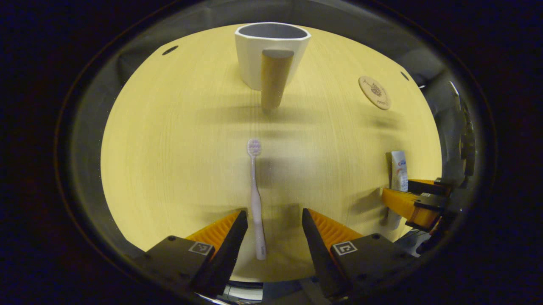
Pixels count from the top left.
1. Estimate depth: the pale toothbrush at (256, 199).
Around 0.145 m
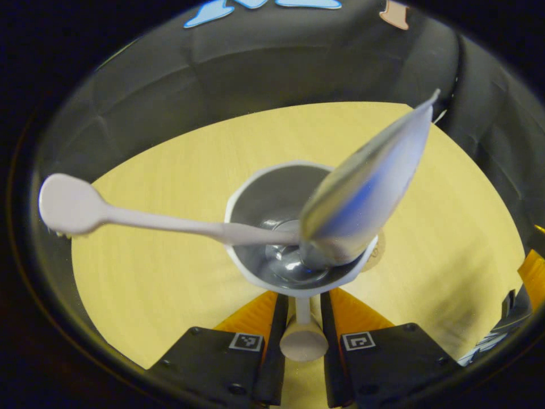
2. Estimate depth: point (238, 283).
Around 0.202 m
